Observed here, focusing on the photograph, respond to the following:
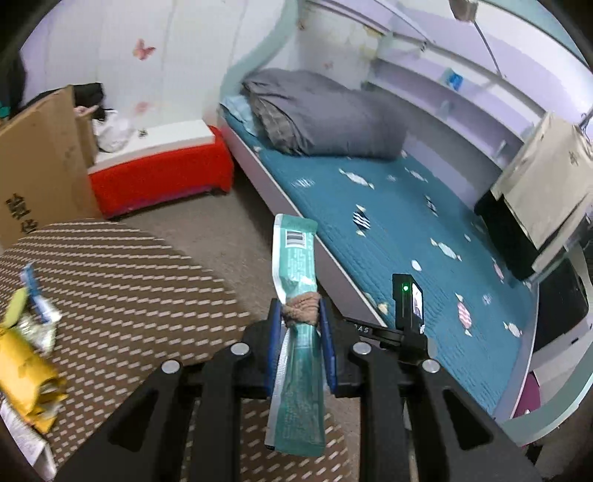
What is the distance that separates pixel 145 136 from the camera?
0.91 metres

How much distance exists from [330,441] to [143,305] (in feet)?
0.63

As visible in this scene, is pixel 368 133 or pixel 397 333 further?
pixel 368 133

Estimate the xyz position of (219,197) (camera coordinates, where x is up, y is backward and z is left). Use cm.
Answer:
(30.6, -130.2, 47.4)

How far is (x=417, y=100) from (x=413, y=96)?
5.0cm

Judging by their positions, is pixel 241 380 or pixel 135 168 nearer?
pixel 241 380

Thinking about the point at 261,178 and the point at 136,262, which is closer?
the point at 136,262

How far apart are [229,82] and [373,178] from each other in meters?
1.00

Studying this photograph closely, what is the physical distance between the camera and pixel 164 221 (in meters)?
1.08

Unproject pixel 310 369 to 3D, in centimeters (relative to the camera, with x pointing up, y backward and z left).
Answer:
(-5.4, -9.0, -0.5)

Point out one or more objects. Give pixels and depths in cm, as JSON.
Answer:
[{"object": "brown wad", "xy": [302, 310], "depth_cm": 11.4}, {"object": "worktop", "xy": [122, 282], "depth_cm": 16.7}, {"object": "long teal wrapper", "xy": [297, 334], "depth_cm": 10.5}]

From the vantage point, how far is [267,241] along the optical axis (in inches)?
46.06

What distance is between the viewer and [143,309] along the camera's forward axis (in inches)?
6.30

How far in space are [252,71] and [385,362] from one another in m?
1.50

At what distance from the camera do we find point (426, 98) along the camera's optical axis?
1138mm

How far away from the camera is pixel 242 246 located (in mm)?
1114

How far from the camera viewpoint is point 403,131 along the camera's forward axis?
3.702 ft

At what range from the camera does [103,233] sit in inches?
7.49
